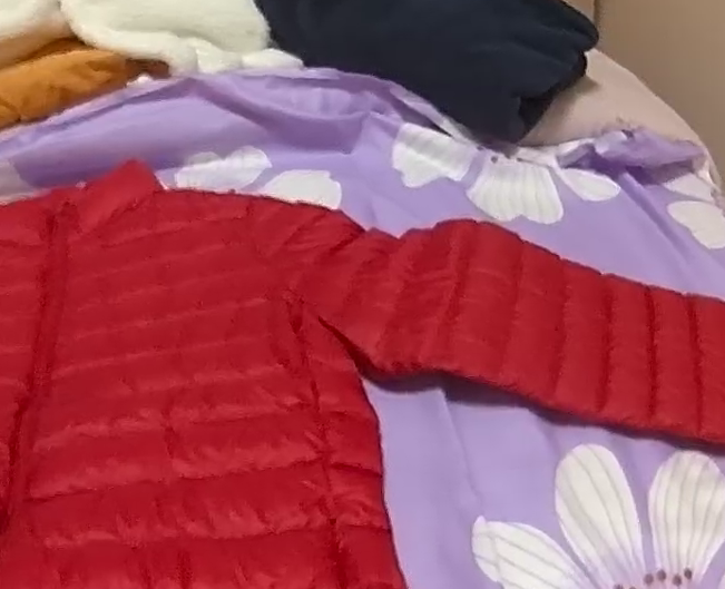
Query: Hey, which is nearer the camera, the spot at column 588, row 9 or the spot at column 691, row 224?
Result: The nearer to the camera, of the spot at column 588, row 9 and the spot at column 691, row 224, is the spot at column 691, row 224.
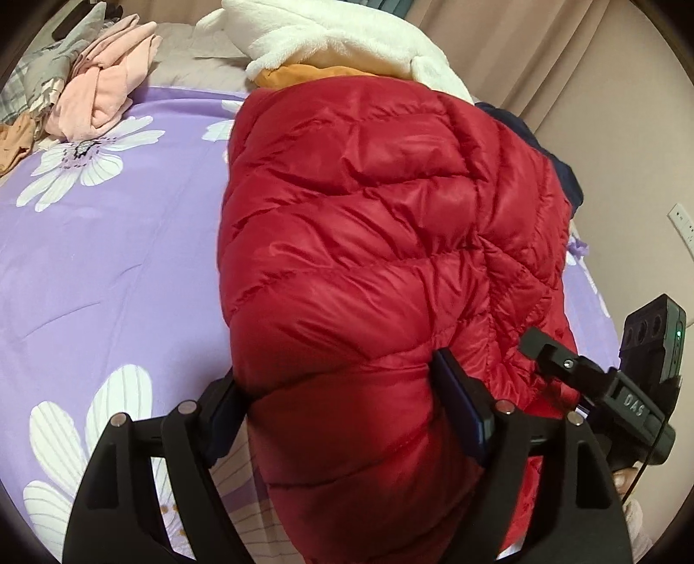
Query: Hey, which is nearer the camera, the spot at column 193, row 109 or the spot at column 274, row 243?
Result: The nearer to the camera, of the spot at column 193, row 109 and the spot at column 274, row 243, is the spot at column 274, row 243.
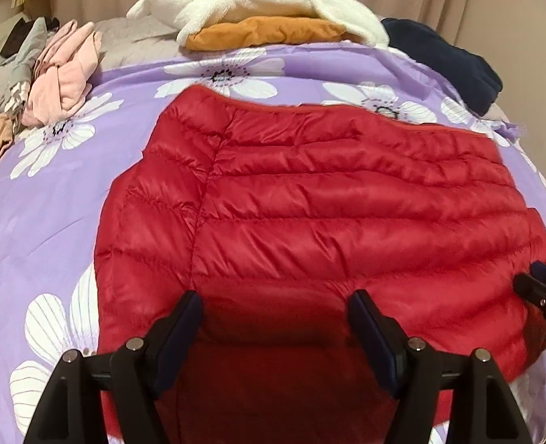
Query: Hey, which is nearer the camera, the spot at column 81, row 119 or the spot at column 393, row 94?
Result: The nearer to the camera, of the spot at column 81, row 119 and the spot at column 393, row 94, is the spot at column 81, row 119.
